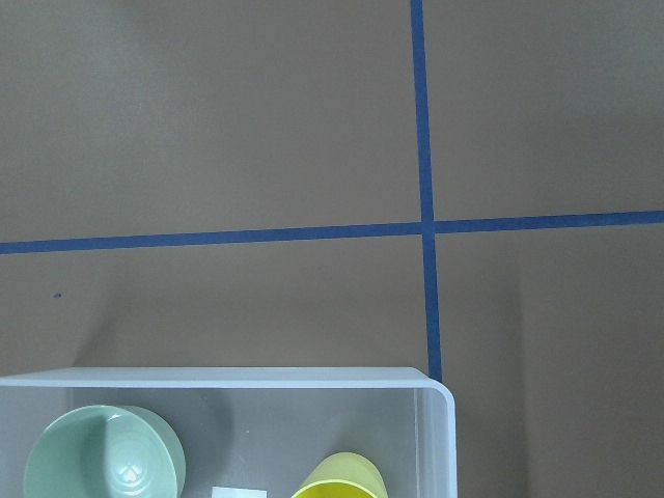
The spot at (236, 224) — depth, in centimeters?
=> approximately 40.1 cm
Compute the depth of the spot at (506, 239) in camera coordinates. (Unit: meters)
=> approximately 0.376 m
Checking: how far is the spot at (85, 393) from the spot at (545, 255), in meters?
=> approximately 0.390 m
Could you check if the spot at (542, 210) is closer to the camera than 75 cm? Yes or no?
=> yes
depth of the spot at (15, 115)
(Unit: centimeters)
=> approximately 42.9 cm
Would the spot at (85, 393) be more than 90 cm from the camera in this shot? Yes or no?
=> no
